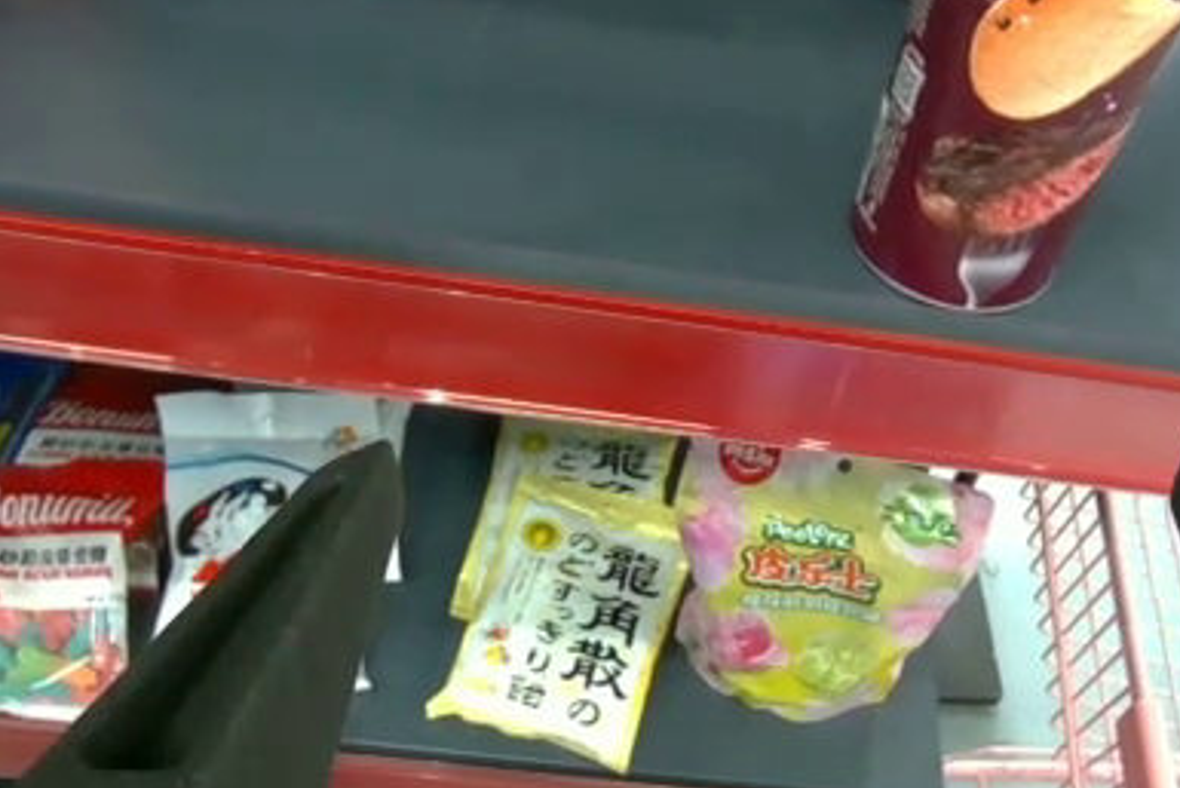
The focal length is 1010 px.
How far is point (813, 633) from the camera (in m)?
0.613
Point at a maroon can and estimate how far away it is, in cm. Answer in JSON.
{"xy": [1037, 35], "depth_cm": 23.3}
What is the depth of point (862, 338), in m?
0.298
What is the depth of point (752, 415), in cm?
31.0
